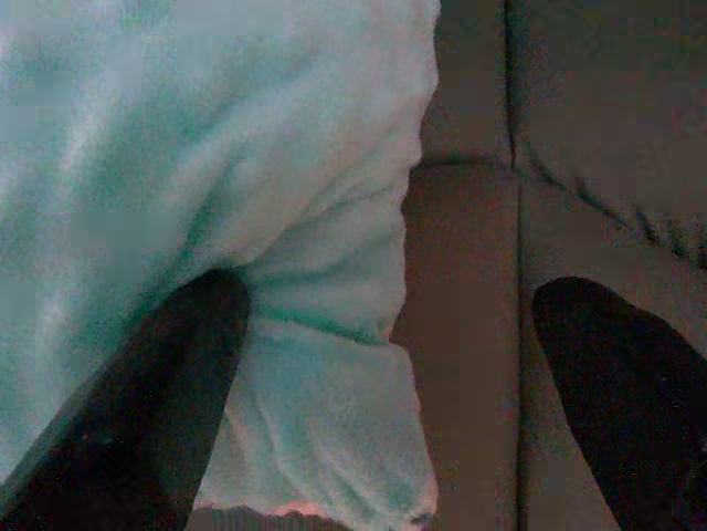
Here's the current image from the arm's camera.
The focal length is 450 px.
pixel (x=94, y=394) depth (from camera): 0.06 m
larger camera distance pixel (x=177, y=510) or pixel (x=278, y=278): pixel (x=278, y=278)
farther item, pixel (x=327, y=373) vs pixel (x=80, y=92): pixel (x=327, y=373)
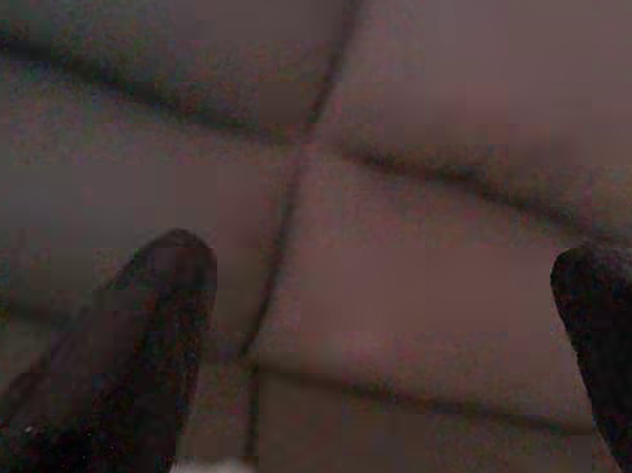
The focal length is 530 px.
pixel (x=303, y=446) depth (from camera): 0.45 m
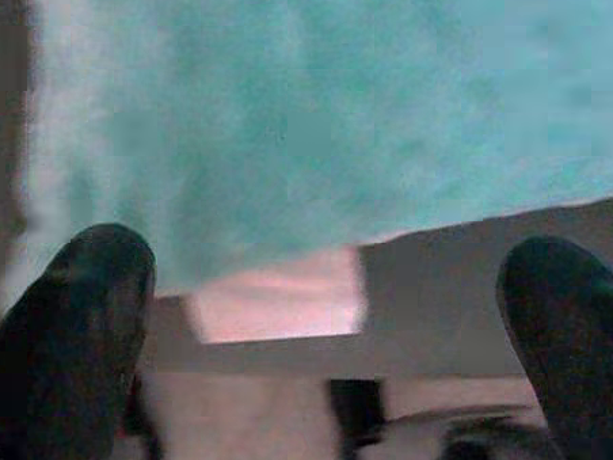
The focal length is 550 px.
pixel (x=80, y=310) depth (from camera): 0.07 m
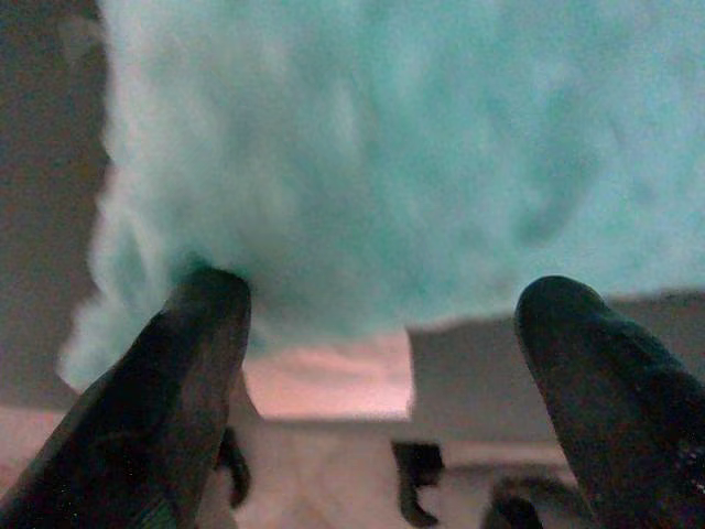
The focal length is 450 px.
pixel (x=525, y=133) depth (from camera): 0.09 m
